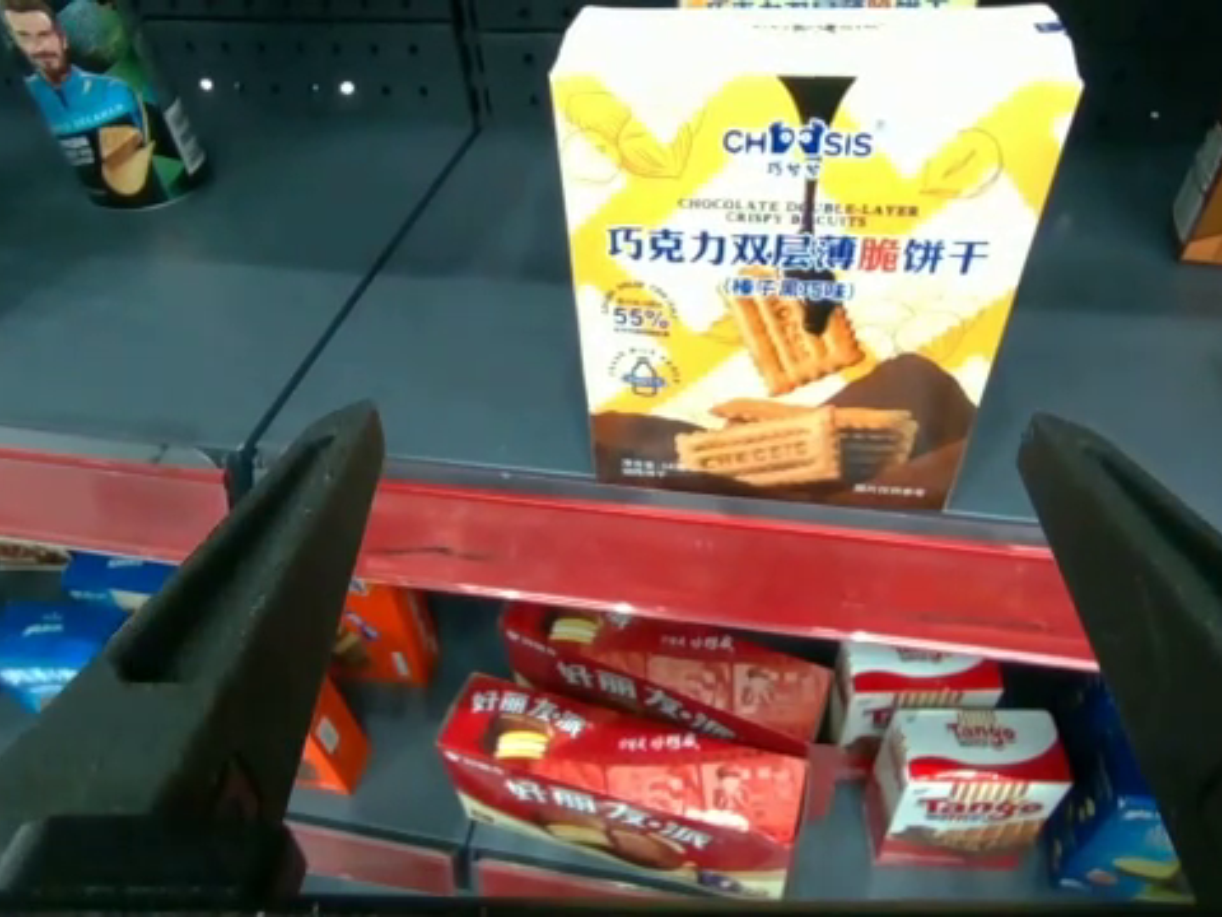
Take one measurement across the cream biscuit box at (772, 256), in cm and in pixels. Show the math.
Real size ≈ 10.8 cm
Endpoints: (575, 258), (1025, 255)
Size in pixels = √((1025 − 575)² + (258 − 255)²) = 450 px
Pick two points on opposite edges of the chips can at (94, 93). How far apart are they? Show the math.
Real size ≈ 5.7 cm
Endpoints: (47, 120), (152, 62)
Size in pixels = √((152 − 47)² + (120 − 62)²) = 120 px
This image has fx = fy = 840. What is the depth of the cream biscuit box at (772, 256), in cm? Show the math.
Depth = focal length × real size ÷ size in pixels = 840 × 10.8 ÷ 450 = 20.2 cm
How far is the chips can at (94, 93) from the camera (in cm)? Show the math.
Depth = focal length × real size ÷ size in pixels = 840 × 5.7 ÷ 120 = 39.9 cm
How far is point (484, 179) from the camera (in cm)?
43.8
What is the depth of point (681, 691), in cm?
54.2
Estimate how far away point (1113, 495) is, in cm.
10.1
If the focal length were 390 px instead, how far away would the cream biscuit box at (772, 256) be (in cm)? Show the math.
Depth = focal length × real size ÷ size in pixels = 390 × 10.8 ÷ 450 = 9.4 cm
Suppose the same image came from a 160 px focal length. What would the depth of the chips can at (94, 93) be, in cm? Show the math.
Depth = focal length × real size ÷ size in pixels = 160 × 5.7 ÷ 120 = 7.6 cm
